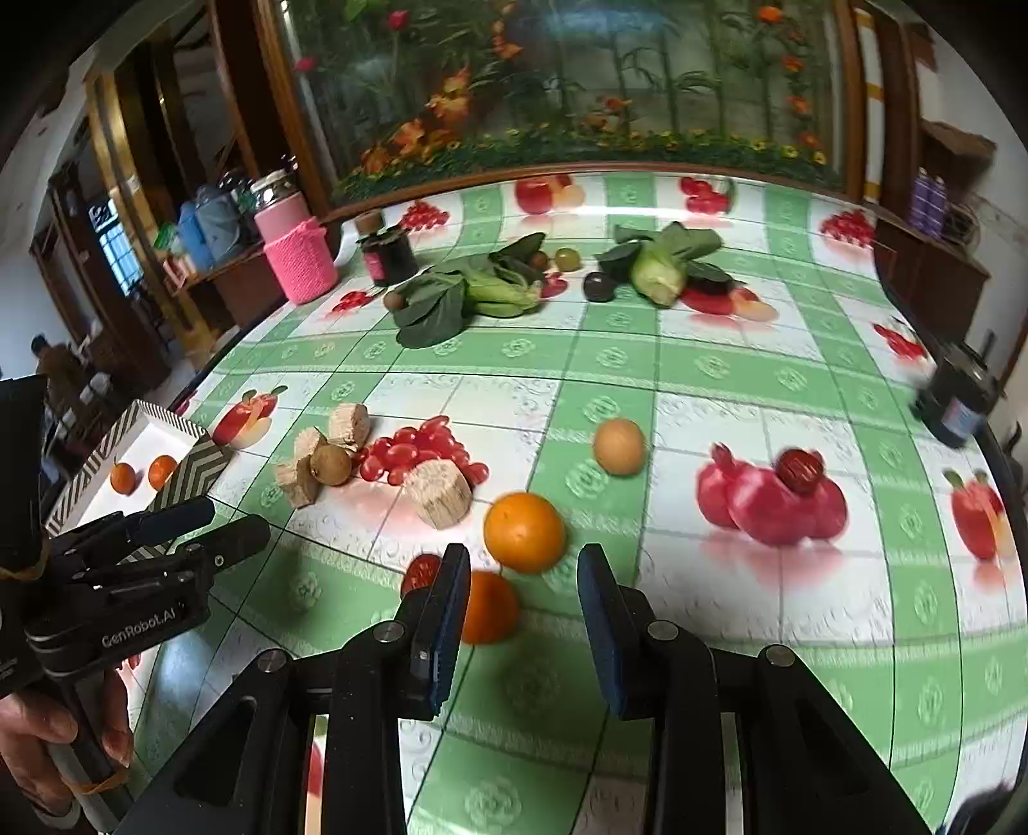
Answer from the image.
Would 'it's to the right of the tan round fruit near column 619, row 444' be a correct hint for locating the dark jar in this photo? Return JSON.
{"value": "no"}

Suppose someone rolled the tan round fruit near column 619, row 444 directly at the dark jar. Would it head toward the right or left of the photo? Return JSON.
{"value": "left"}

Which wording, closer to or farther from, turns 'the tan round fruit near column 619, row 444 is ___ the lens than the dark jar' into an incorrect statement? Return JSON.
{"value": "farther from"}

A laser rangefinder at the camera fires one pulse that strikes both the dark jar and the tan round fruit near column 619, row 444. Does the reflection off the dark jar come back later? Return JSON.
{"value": "yes"}

